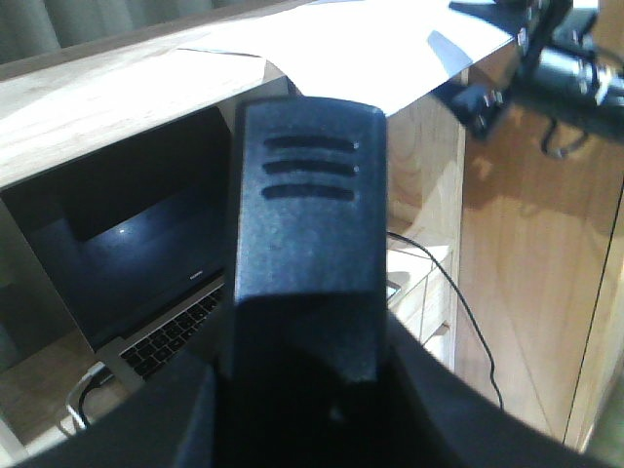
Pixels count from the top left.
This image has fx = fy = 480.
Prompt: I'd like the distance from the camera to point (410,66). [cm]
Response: 39.7 cm.

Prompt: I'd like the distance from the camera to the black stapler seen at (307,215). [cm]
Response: 9.4 cm.

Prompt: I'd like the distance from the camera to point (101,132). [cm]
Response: 30.9 cm.

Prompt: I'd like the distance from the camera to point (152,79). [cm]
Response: 37.4 cm.

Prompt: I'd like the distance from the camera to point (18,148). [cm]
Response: 28.0 cm.

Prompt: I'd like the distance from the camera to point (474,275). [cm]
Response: 78.4 cm.

